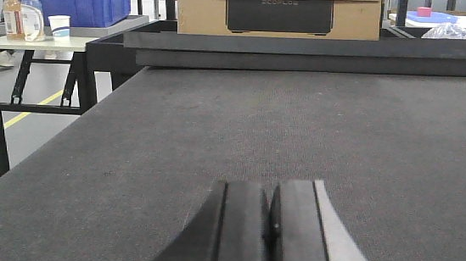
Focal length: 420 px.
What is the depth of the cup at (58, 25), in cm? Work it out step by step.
Actual span ≈ 7.9 cm
Endpoints: (58, 15), (58, 39)
Apparent span = 39 − 15 = 24 px
Depth = focal length × actual span ÷ apparent span = 420 × 7.9 ÷ 24 = 138.2 cm
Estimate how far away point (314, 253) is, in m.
0.08
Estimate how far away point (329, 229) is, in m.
0.09
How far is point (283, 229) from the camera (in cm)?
9.1
